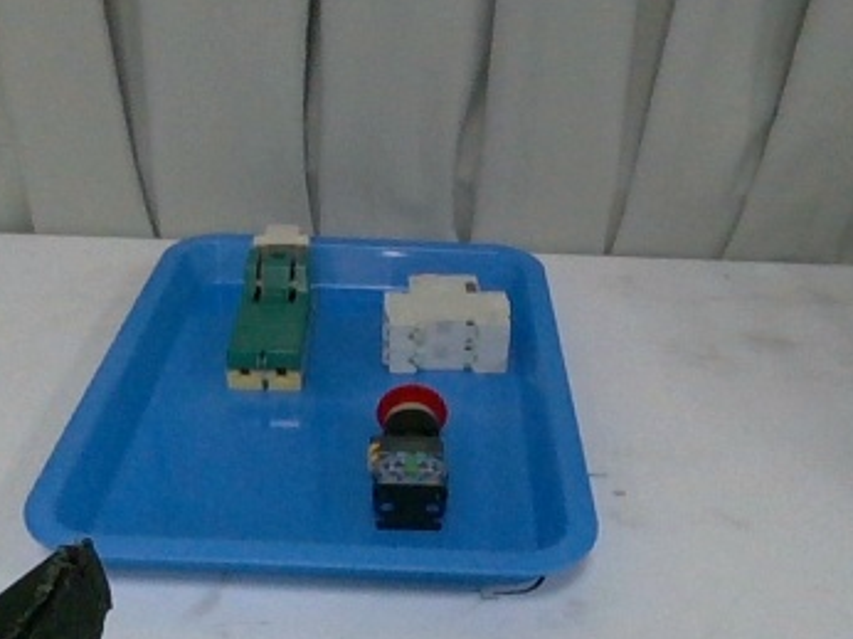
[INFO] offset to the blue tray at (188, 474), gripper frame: Left: 4.7 inches, down: 10.0 inches, forward: 13.6 inches.
